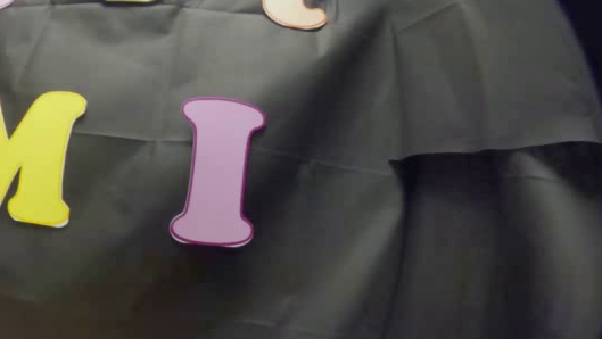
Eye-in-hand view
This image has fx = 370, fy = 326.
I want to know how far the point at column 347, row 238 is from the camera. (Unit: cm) Estimated at 82.0 centimetres.
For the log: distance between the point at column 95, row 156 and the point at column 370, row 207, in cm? I get 61.0 centimetres.
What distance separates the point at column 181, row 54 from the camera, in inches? Close to 30.6 inches.
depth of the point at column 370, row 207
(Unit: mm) 851 millimetres, roughly.
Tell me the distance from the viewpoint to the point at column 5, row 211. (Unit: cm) Somewhere near 60.7 centimetres.
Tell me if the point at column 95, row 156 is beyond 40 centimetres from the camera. Yes.
